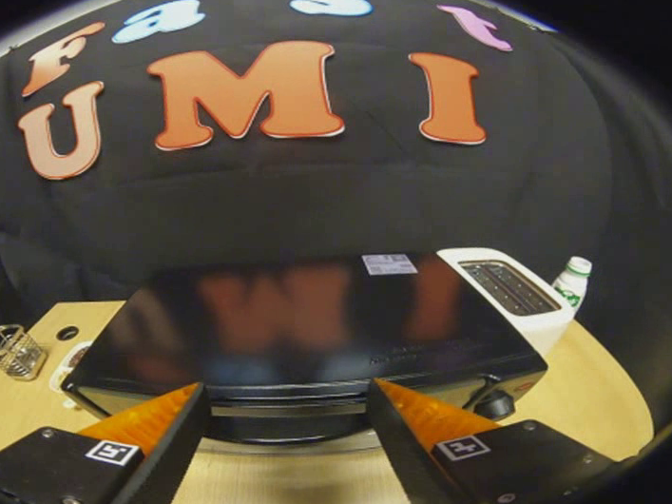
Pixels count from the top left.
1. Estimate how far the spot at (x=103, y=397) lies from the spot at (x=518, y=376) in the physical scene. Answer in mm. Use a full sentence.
The distance of the spot at (x=518, y=376) from the spot at (x=103, y=397) is about 283 mm.
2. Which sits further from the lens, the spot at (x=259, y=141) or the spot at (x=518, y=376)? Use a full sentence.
Looking at the spot at (x=518, y=376) and the spot at (x=259, y=141), the one further back is the spot at (x=259, y=141).
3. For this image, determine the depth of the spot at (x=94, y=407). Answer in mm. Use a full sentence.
The depth of the spot at (x=94, y=407) is 151 mm.
